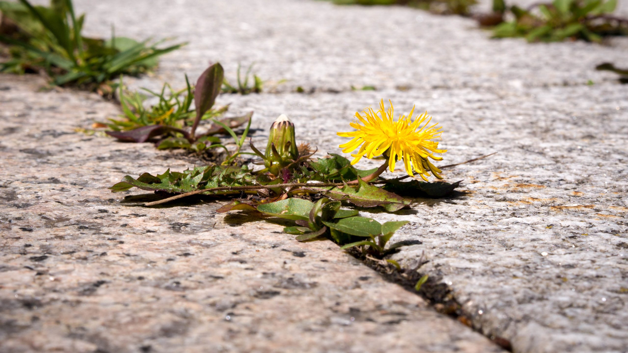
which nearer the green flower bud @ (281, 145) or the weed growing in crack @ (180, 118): the green flower bud
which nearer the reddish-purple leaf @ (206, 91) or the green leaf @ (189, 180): the green leaf
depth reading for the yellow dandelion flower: 26.2 cm
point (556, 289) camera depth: 22.1 cm
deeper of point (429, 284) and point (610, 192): point (610, 192)
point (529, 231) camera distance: 25.4 cm
